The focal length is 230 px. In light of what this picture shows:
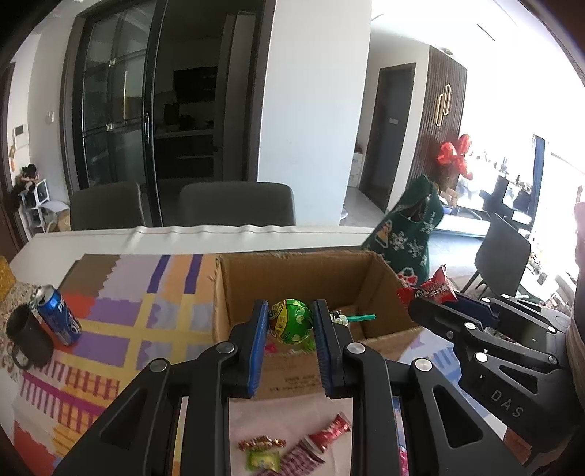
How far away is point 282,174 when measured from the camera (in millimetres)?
1357

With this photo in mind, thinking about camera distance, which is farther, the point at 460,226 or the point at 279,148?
the point at 460,226

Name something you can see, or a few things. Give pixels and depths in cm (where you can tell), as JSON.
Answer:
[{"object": "teal stick", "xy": [360, 318]}, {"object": "dark mug", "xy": [27, 339]}, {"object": "blue soda can", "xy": [59, 315]}, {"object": "green-wrapped lollipop", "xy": [291, 320], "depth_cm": 11.6}, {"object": "open cardboard box", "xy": [307, 278], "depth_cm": 33.1}, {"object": "red packet", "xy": [433, 287], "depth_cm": 13.1}]

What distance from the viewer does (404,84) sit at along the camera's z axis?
2.106 meters

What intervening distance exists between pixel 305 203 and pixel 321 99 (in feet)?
2.281

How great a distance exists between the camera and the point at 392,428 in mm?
43

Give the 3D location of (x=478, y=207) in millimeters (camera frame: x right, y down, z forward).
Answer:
(2970, -656, 2575)

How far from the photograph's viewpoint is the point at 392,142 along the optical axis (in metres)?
2.745

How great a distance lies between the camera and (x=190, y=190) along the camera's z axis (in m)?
0.635

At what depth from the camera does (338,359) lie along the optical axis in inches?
3.08

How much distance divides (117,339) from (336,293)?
0.402 metres

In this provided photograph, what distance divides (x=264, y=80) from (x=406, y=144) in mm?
2001

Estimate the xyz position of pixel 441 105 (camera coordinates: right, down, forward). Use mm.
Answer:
(1676, -1588, 1686)

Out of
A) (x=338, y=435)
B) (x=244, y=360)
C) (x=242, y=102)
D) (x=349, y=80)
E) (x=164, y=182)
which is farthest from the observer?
(x=164, y=182)

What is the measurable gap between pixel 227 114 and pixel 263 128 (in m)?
0.346

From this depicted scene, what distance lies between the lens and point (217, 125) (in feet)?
4.396

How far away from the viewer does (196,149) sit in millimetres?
2864
